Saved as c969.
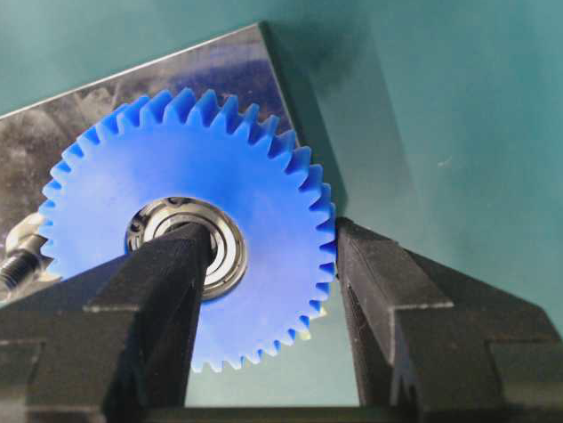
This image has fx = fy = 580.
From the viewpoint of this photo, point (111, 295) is 9.5 cm away.
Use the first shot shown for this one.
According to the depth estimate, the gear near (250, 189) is 15.0 cm from the camera.
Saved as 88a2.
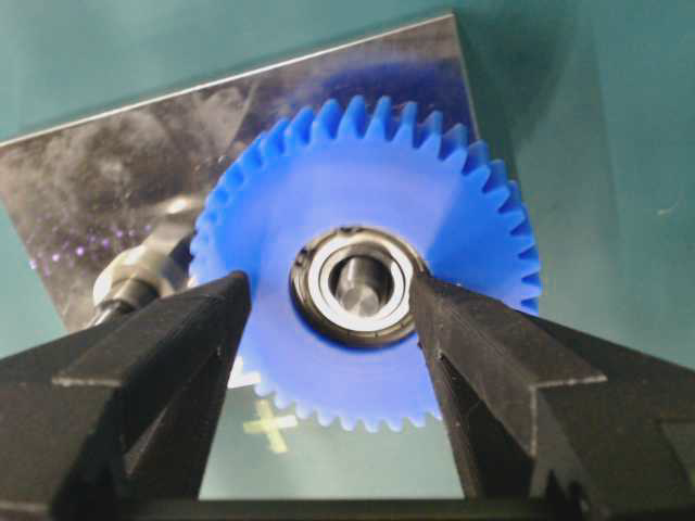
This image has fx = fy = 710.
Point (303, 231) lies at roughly 16.2 cm from the camera.
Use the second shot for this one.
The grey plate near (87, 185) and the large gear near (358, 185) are 10.5 cm apart.
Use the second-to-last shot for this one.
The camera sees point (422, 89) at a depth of 23.8 cm.
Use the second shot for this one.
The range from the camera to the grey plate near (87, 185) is 21.9 cm.
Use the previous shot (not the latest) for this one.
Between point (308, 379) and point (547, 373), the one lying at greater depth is point (308, 379).
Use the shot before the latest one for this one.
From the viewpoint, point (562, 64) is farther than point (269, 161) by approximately 8.5 cm.
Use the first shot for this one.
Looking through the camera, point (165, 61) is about 21.8 cm away.
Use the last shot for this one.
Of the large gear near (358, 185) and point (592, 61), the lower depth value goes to the large gear near (358, 185).
